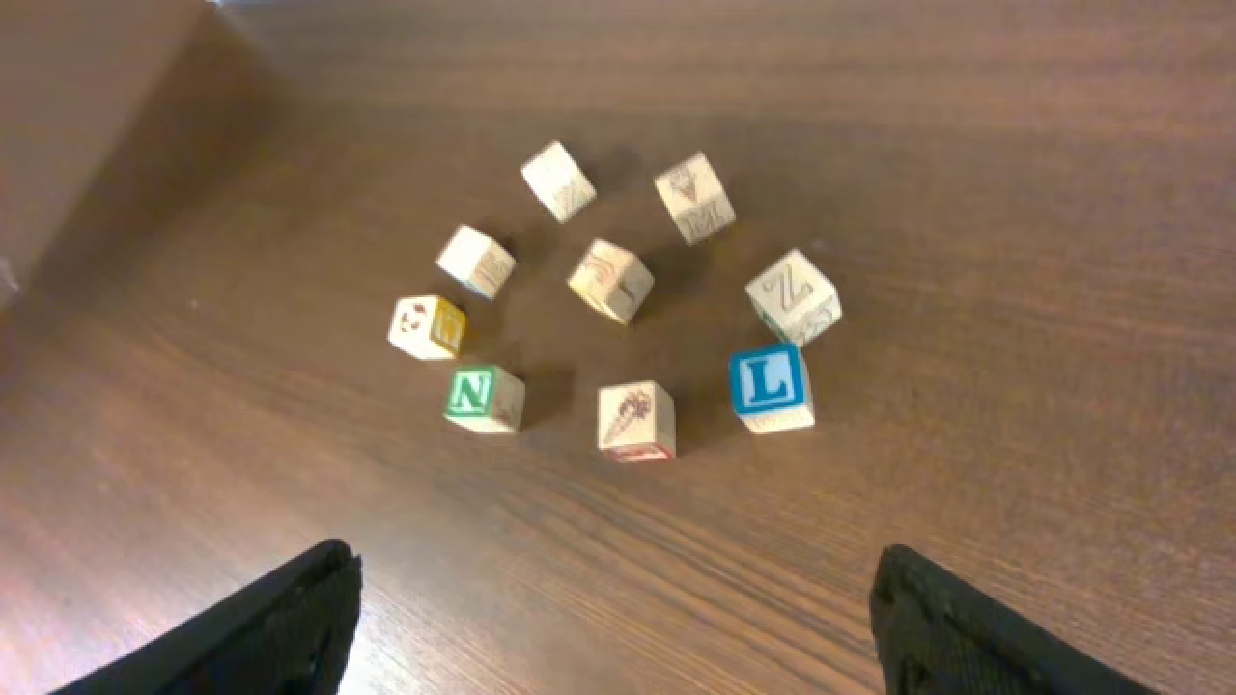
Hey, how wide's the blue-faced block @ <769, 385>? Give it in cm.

roughly 3.2 centimetres

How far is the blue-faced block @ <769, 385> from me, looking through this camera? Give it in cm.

Depth: 27.7 centimetres.

